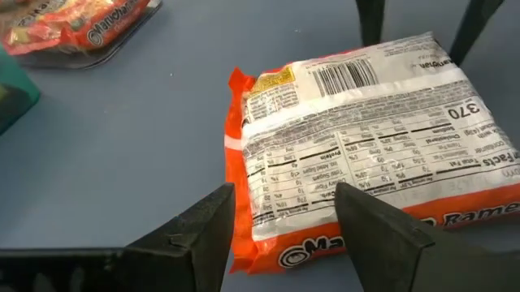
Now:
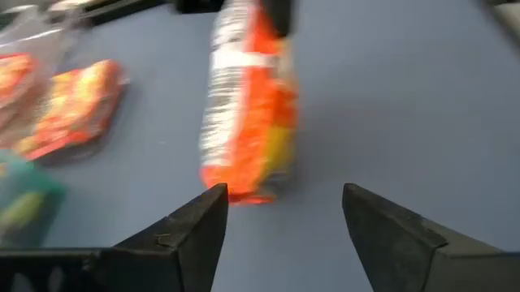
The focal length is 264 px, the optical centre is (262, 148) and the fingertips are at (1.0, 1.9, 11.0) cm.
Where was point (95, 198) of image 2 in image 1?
[67, 113]
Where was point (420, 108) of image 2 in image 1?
out of view
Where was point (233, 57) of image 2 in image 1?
out of view
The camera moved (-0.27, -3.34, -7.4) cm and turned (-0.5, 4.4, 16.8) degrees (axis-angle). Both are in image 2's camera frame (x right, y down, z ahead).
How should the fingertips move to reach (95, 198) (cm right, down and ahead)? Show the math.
Match in image 1: (67, 113)
Lens distortion: small
Without the rotation = (67, 113) rotated by (0.5, -4.4, -16.8) degrees = (32, 173)
Shift in x = 32 - 95 = -63 px
Pixels from centre = 32 - 262 = -230 px
Depth = (focal length * move right - pixels from centre * move ahead) / shift = (264 * (-0.27) - (-230) * (-7.4)) / (-63) = (-71.28 - 1702) / (-63) = -1773.28 / (-63) = 28.1 cm
Right of the camera ≈ -18.0 cm
Down from the camera ≈ 5.4 cm
From the fingertips = (right, down, depth) - fingertips = (-18.0, 5.4, 28.1) - (1.0, 1.9, 11.0) = (-19.0, 3.5, 17.1) cm
Between the fingers? no
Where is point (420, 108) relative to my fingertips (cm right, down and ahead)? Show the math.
Match in image 1: out of view, so can't triangulate
Depth by eye ≈ 23.1 cm
Right of the camera ≈ 14.0 cm
Down from the camera ≈ -3.6 cm
From the fingertips = (right, down, depth) - fingertips = (14.0, -3.6, 23.1) - (1.0, 1.9, 11.0) = (13.0, -5.5, 12.1) cm
Between the fingers? no
